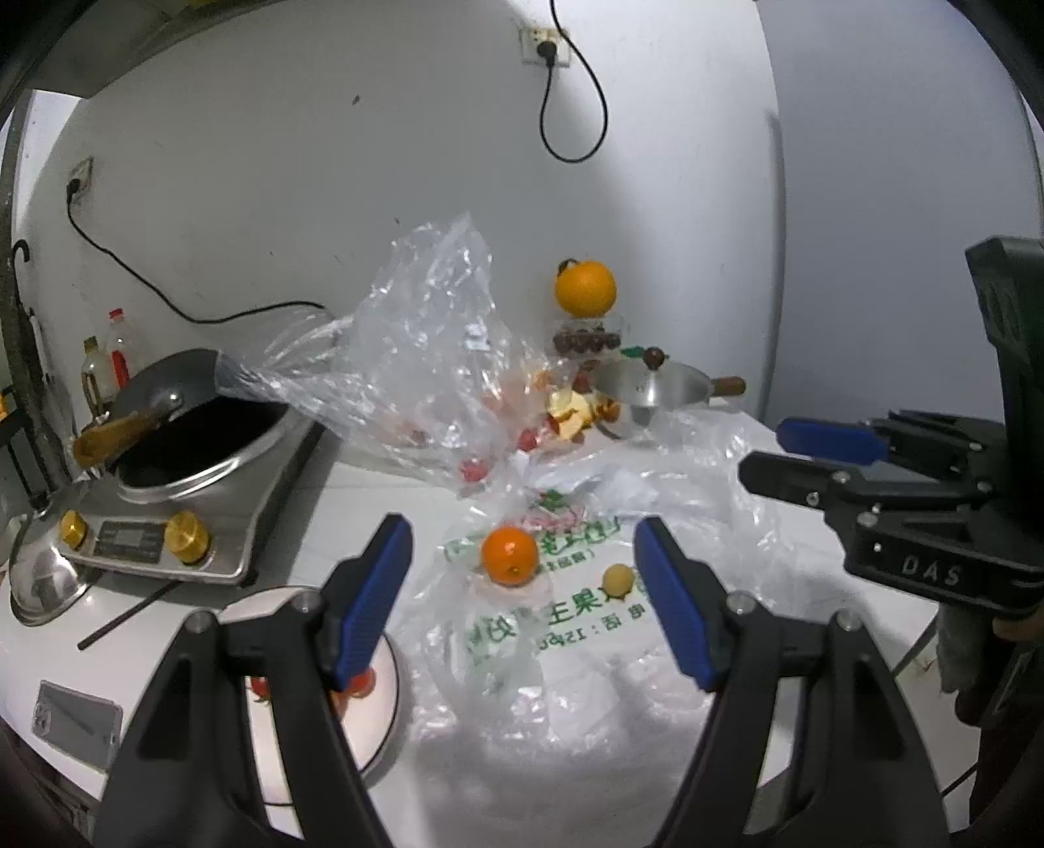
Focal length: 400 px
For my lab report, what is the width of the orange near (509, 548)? Just about 4.3 cm.
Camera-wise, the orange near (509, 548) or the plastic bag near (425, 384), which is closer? The orange is closer to the camera.
